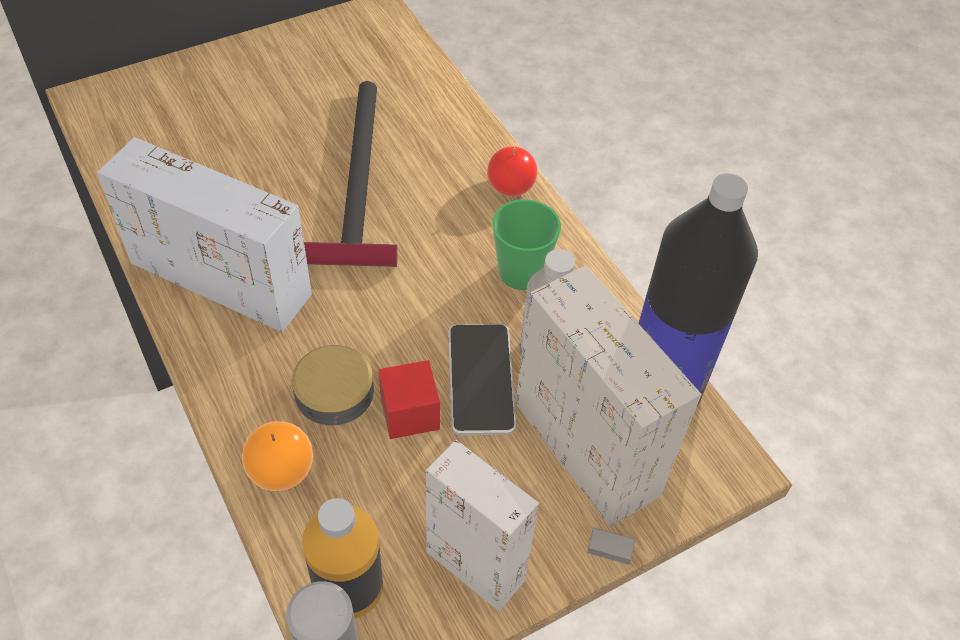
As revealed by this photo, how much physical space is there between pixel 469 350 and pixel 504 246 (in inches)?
4.81

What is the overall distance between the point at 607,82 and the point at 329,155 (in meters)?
1.410

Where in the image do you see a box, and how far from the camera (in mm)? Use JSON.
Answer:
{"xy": [478, 524], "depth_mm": 841}

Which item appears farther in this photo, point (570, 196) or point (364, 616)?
point (570, 196)

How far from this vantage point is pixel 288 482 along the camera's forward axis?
3.209 feet

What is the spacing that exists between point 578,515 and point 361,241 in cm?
42.0

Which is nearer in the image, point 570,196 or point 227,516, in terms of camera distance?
point 227,516

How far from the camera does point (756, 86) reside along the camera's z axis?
8.412 ft

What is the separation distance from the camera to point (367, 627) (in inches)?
36.68

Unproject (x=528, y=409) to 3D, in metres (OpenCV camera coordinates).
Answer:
(0.051, 0.094, 1.057)

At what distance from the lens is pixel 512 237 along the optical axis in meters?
1.184

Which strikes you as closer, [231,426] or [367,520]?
[367,520]

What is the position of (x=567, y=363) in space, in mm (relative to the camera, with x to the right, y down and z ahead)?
(80, 40, 922)

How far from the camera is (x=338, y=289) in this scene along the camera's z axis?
3.834 ft

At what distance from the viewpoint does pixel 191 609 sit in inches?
66.70

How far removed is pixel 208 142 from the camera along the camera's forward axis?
4.284 feet

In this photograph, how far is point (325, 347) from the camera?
1076mm

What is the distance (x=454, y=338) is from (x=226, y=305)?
264 millimetres

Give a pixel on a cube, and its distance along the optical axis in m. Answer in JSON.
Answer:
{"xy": [409, 399], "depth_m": 1.019}
